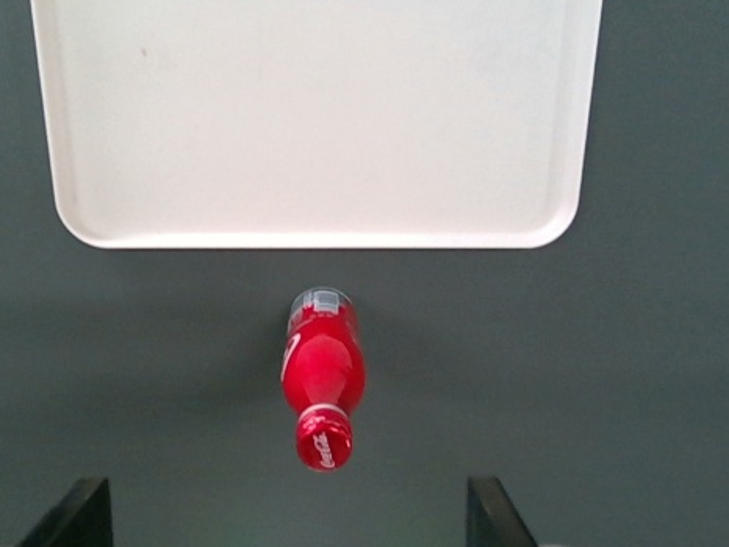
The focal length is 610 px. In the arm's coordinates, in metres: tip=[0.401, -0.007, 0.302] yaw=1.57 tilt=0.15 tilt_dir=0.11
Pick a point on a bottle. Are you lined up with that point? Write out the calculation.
Bottle: pixel (321, 366)
Where the gripper would land: (301, 236)
Offset right in the image ~ 0.013 m
Offset up in the image ~ -0.049 m
Image right, in the arm's axes = (cos(yaw), sin(yaw)) = (cos(1.57), sin(1.57)) = (0.001, 1.000)
Image up, in the arm's axes = (-sin(yaw), cos(yaw)) = (-1.000, 0.001)
Move = offset right * image right + offset up * image up = 0.013 * (0.001, 1.000) + (-0.049) * (-1.000, 0.001) = (0.049, 0.013) m
New position = tip + move = (0.401, -0.007) + (0.049, 0.013) = (0.450, 0.006) m
Distance to move = sqrt(0.049**2 + 0.013**2) = 0.051 m
Lined up (within 0.02 m)? 0.051 >= 0.02, so no
